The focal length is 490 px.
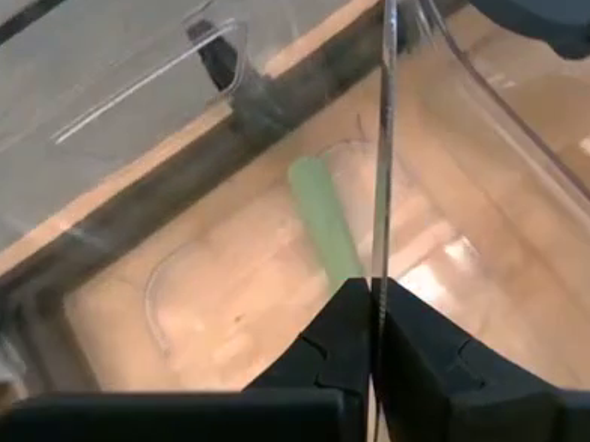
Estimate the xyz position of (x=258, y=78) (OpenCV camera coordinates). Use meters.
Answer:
(-0.017, -0.068, 0.234)

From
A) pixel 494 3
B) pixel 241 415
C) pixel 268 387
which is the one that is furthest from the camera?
pixel 494 3

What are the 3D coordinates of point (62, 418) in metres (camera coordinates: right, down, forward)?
(-0.017, 0.014, 0.036)

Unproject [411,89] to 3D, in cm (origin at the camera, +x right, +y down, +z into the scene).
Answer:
(5.9, -6.7, 24.2)

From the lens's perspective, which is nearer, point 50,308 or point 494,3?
point 494,3

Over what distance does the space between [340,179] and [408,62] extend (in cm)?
7.3

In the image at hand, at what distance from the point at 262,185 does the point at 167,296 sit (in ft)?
0.230

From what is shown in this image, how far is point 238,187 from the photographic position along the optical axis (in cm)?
24.6

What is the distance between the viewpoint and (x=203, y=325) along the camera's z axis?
9.04 inches

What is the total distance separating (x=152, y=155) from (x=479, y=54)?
168 millimetres

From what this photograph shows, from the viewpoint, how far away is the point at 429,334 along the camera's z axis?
2.90 inches

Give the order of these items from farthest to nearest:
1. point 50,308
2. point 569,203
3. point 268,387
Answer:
1. point 50,308
2. point 569,203
3. point 268,387

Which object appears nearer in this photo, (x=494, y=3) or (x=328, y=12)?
(x=494, y=3)

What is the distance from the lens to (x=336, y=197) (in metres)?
0.233

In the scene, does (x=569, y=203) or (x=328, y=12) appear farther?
(x=328, y=12)

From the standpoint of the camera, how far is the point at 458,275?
209 millimetres

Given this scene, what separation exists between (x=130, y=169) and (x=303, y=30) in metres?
0.110

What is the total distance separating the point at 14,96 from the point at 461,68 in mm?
1629

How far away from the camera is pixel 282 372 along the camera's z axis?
0.064 m

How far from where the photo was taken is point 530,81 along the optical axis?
9.00 inches

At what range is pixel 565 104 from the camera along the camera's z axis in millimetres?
221

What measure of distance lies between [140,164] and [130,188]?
1.3 centimetres

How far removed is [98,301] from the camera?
0.805ft
